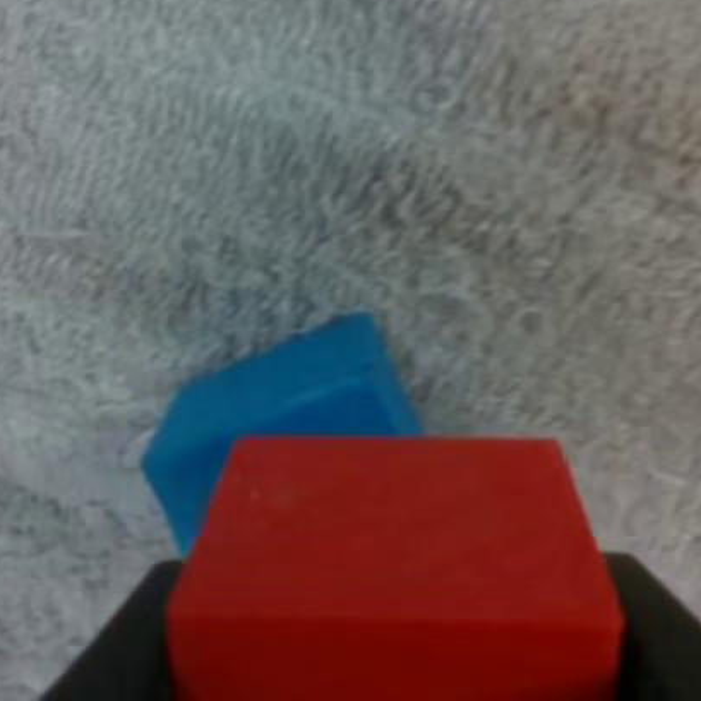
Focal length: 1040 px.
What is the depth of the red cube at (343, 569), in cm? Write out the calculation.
Real span ~ 3.6 cm
Edge pixels: (185, 569), (605, 569)
Span in the image = 605 - 185 = 420 px
Depth = focal length * real span / span in the image = 1040 * 3.6 / 420 = 8.9 cm
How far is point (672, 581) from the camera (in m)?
0.205
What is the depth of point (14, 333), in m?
0.185
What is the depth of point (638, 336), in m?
0.190
